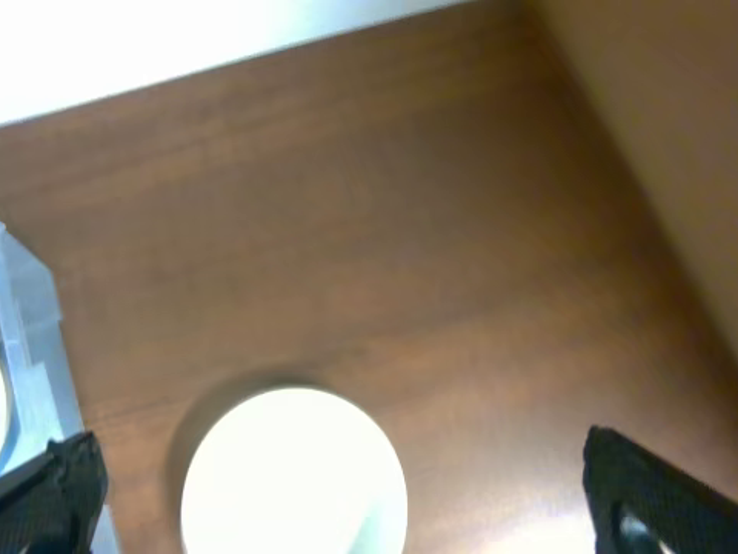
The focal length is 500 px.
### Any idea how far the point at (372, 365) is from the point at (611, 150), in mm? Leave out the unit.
402

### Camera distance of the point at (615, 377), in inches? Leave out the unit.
21.7

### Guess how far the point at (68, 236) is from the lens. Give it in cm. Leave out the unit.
55.7

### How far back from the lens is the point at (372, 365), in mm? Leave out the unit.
536

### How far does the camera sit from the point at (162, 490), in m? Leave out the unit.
0.483

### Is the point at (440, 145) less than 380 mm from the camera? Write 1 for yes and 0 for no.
0

